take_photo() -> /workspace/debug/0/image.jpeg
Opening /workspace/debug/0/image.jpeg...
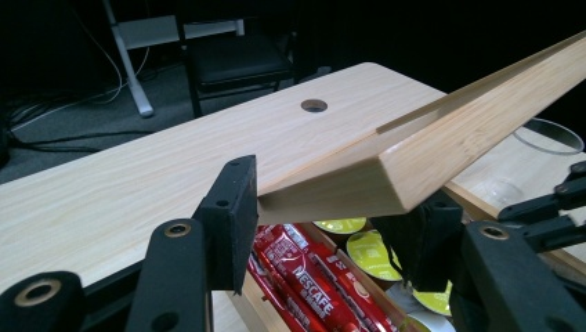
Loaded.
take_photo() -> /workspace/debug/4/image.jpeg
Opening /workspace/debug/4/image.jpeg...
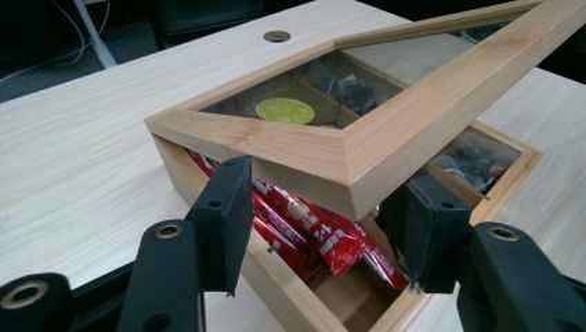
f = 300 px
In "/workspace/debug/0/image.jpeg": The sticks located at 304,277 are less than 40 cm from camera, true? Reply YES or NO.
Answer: YES
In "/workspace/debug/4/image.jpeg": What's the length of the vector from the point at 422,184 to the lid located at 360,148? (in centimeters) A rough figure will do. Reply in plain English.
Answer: approx 2 cm
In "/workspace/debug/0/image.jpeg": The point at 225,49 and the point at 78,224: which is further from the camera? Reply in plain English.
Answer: Probably the point at 225,49.
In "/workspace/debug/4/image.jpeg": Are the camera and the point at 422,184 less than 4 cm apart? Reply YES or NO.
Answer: NO
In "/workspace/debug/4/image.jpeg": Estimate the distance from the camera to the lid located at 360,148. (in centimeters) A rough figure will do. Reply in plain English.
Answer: It's about 9 cm away.
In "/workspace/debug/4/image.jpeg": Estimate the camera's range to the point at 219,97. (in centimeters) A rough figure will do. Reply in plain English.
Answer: The depth is 28 cm.
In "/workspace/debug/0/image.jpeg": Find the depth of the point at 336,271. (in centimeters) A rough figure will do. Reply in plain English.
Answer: Around 22 cm.
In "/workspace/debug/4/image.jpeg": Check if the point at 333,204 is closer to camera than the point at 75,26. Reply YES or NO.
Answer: YES
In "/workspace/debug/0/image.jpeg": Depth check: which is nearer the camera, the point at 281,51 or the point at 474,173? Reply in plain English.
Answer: The point at 474,173 is nearer the lens.
